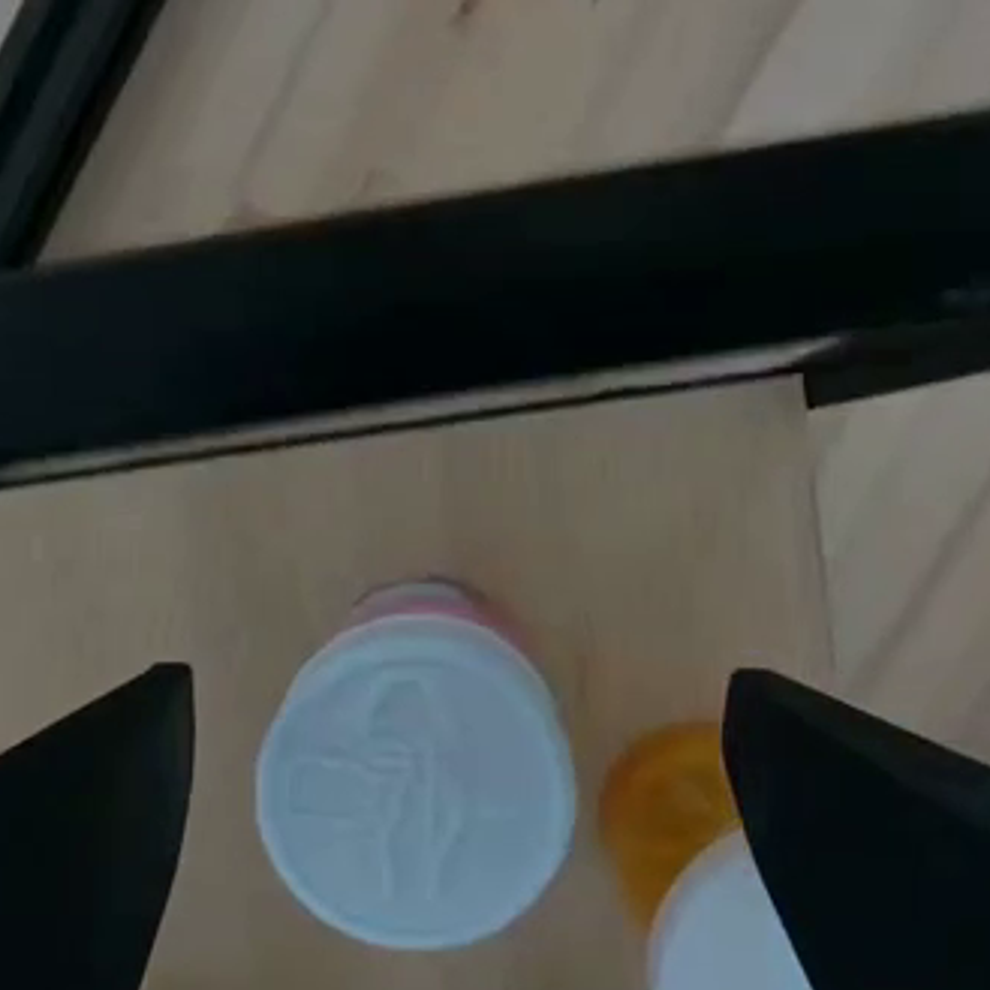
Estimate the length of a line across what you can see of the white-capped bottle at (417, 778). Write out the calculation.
Physical size ≈ 3.9 cm
Edge pixels: (305, 666), (537, 898)
Size in the image = sqrt((537 - 305)^2 + (898 - 666)^2) = 328 px
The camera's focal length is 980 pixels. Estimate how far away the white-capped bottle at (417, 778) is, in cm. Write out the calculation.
Depth = focal length * physical size / size in the image = 980 * 3.9 / 328 = 11.7 cm
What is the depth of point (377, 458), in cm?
18.8
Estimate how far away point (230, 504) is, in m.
0.190
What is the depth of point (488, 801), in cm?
11.5
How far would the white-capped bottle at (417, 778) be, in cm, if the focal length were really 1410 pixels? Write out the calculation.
Depth = focal length * physical size / size in the image = 1410 * 3.9 / 328 = 16.8 cm
